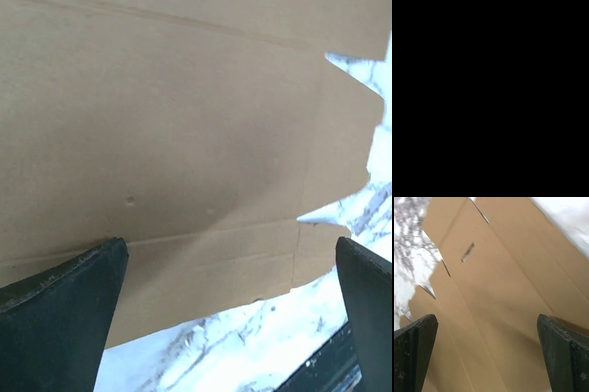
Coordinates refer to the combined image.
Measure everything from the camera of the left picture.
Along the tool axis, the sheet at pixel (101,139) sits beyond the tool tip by twenty-three millimetres.
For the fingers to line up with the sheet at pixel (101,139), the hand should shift forty-eight millimetres left.
